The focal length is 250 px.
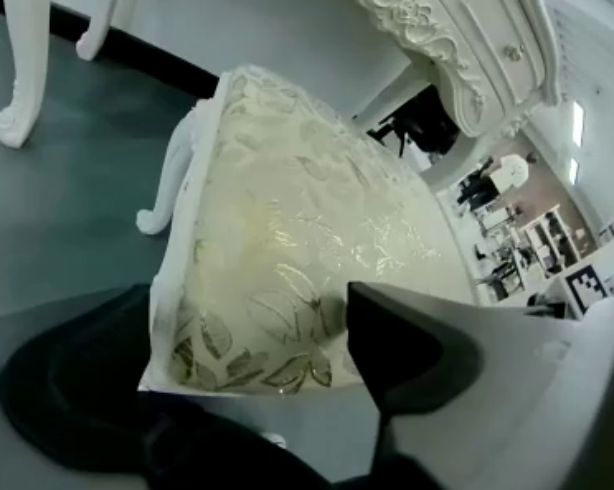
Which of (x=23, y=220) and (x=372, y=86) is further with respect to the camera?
(x=372, y=86)

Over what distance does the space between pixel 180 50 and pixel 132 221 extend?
545 millimetres

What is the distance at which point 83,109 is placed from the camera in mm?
395

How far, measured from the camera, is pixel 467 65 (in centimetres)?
32.6

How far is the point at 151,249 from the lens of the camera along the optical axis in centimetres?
46.8

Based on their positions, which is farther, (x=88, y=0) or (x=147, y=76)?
(x=147, y=76)

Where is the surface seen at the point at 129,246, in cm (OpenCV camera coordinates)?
(-35.4, 2.2, 43.5)

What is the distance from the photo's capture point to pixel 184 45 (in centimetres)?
51.2

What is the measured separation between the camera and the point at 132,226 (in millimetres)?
449

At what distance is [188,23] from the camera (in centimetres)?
45.6

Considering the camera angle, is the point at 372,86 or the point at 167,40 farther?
the point at 372,86

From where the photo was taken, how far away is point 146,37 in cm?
45.2

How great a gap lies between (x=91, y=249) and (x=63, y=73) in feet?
1.678

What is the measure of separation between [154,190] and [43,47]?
1.256ft

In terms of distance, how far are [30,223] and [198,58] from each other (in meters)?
0.651

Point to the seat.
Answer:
(296, 215)

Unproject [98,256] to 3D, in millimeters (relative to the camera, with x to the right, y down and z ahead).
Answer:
(-390, 47, 384)

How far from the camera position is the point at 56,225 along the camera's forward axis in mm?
332
